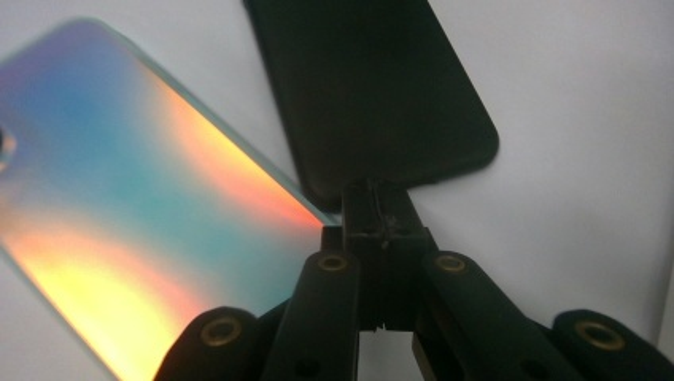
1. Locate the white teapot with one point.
I can't spot any white teapot.
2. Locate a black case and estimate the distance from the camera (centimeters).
374,88, 13.1 cm
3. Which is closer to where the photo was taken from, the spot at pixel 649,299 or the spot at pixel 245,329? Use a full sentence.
Between the spot at pixel 649,299 and the spot at pixel 245,329, the one that comes first in depth is the spot at pixel 245,329.
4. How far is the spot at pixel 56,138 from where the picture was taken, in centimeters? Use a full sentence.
The distance between the lens and the spot at pixel 56,138 is 12.2 cm.
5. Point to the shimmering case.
127,197
